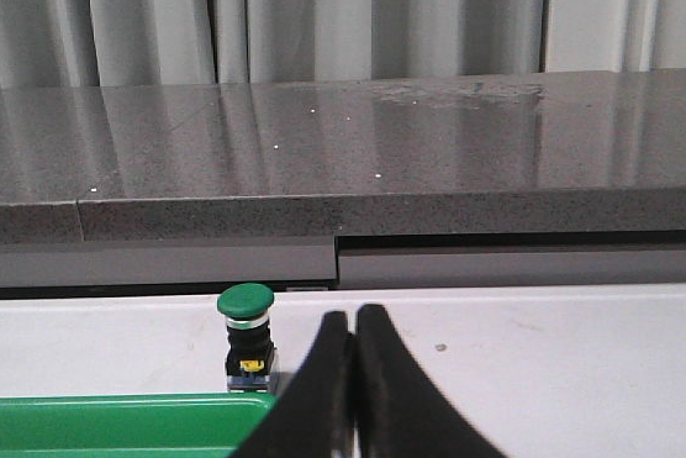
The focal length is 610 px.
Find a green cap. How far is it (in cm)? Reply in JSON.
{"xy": [246, 300], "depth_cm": 40.9}
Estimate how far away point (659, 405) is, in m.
0.410
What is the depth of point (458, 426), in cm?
7.4
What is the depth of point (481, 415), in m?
0.406
